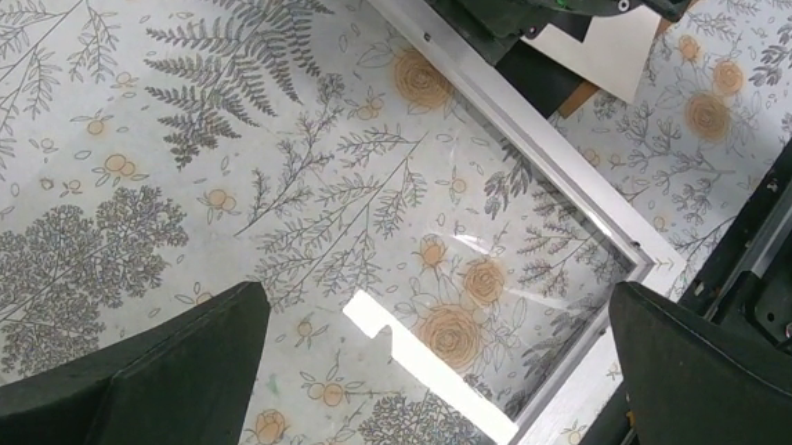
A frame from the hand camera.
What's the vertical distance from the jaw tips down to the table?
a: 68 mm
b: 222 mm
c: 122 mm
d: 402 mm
b
